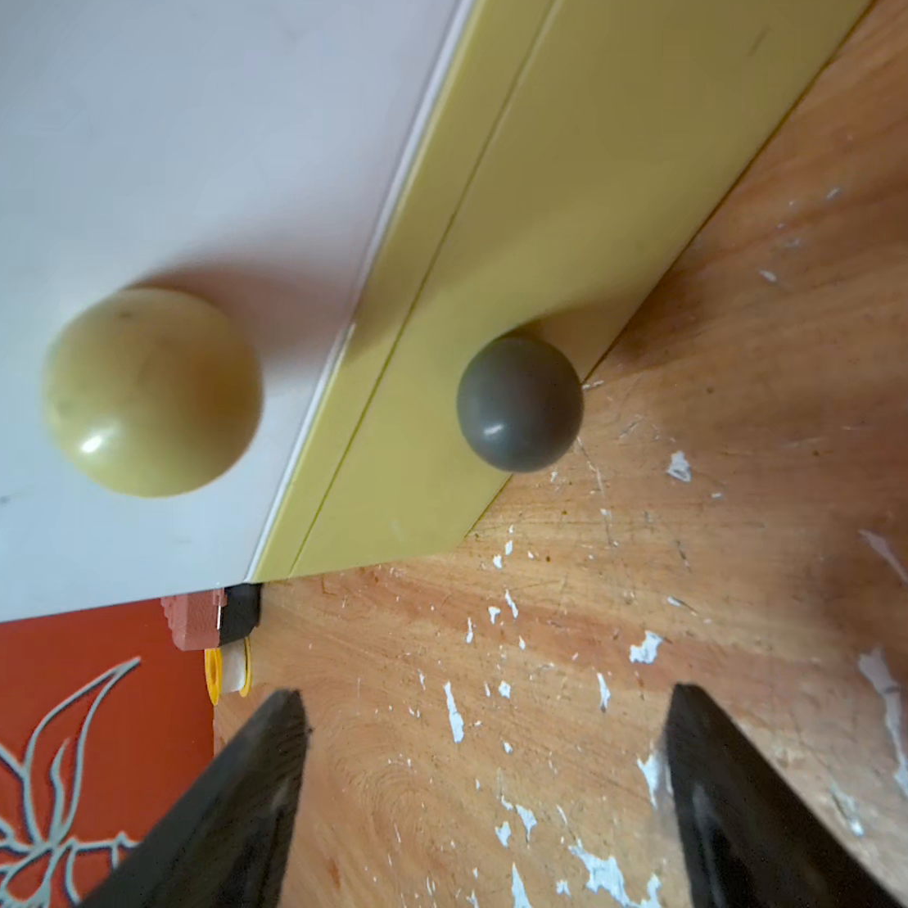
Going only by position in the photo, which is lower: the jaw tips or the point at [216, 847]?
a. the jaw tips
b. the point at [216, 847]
b. the point at [216, 847]
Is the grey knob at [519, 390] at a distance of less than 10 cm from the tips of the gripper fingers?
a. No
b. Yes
b. Yes
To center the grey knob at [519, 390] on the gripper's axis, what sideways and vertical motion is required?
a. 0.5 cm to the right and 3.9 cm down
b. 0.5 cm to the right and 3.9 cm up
b. 0.5 cm to the right and 3.9 cm up
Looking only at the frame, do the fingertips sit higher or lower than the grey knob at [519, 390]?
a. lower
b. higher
a. lower
